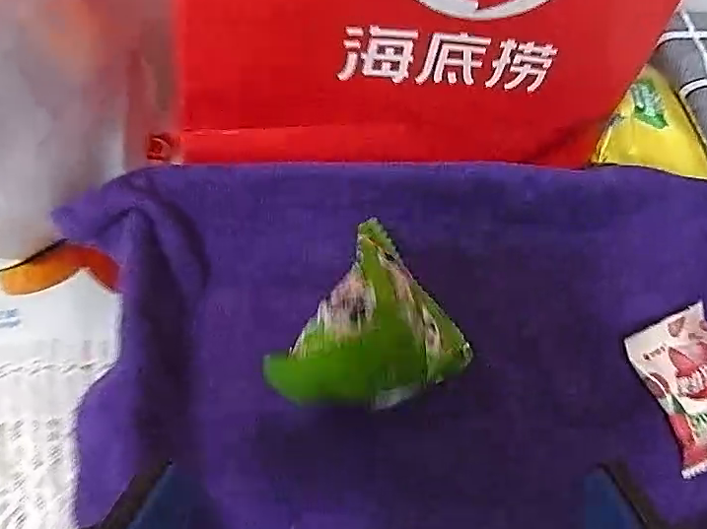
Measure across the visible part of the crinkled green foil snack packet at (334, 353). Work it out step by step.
Real size ≈ 6.6 cm
Opposite edges: (281, 394), (422, 288)
Apparent size = √((422 − 281)² + (394 − 288)²) = 176 px
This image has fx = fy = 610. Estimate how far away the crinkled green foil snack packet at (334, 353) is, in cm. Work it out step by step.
Distance from the camera = focal length × real size ÷ apparent size = 610 × 6.6 ÷ 176 = 22.9 cm
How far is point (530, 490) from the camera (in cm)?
23.1
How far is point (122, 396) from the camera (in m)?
0.186
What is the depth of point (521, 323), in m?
0.278
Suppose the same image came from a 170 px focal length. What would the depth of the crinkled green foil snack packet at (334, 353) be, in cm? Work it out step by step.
Distance from the camera = focal length × real size ÷ apparent size = 170 × 6.6 ÷ 176 = 6.4 cm
